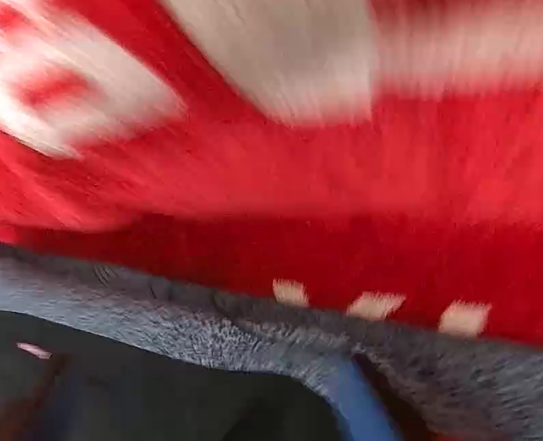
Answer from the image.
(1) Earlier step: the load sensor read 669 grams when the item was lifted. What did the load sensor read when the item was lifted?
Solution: 669 grams
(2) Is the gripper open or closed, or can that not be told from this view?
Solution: It can't be told
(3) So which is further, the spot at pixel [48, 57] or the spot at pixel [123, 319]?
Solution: the spot at pixel [123, 319]
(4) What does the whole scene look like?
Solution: This is a blurry close-up dominated by soft, fuzzy fabric in bright red with pale cream patches. Below it runs a band of mottled grey material, with a dark area along the bottom. Some blurred bluish and brownish shapes show near the lower edge.
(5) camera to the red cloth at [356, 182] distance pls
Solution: 10.0 cm
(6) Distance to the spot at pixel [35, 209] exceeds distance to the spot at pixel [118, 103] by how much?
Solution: 9.6 cm
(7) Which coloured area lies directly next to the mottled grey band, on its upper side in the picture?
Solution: The red fabric with pale patches is next to the grey band, above it in the picture.
